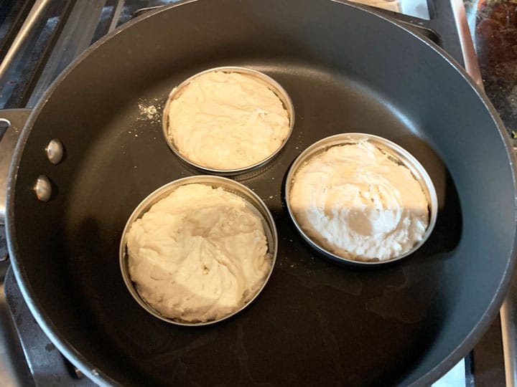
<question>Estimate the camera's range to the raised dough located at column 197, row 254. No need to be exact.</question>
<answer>Looks like 14 in.</answer>
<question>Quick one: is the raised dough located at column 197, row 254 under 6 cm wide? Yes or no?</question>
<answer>No</answer>
